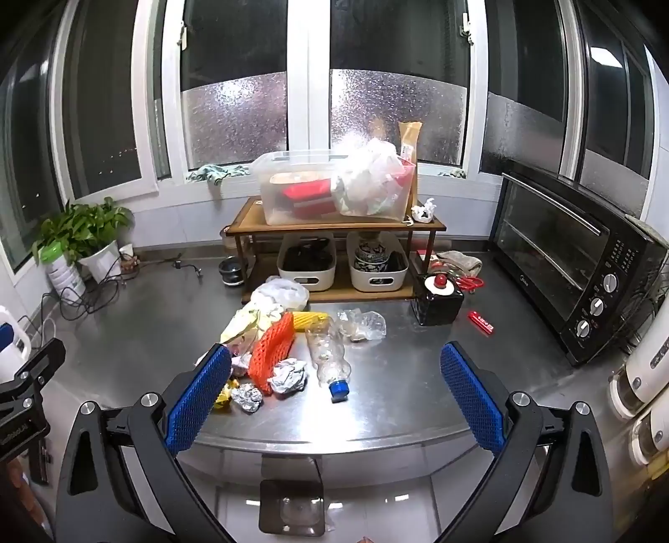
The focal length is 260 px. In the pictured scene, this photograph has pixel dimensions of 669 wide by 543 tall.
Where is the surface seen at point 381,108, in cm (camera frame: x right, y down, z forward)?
(13.5, -46.9, 60.9)

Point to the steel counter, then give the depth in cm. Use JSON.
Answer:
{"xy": [397, 401], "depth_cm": 39.9}

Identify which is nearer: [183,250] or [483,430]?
[483,430]

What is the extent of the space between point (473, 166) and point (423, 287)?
465mm

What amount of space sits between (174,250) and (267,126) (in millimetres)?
509

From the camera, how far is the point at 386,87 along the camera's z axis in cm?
57.1

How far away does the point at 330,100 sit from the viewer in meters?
0.591

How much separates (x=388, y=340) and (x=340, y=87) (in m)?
0.658

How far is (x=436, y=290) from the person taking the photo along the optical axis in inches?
20.59

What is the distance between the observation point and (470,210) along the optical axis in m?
0.756

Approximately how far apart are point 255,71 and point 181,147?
1.013 ft

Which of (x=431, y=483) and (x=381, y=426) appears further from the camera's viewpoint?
(x=431, y=483)

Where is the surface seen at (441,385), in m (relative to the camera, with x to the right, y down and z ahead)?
(0.202, 0.207, 0.418)

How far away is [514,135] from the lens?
1.981 feet

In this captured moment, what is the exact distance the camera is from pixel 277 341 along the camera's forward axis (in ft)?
1.469

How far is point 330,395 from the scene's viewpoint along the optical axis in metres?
0.412

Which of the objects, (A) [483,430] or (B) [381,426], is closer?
(A) [483,430]

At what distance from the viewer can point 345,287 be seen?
0.646 m
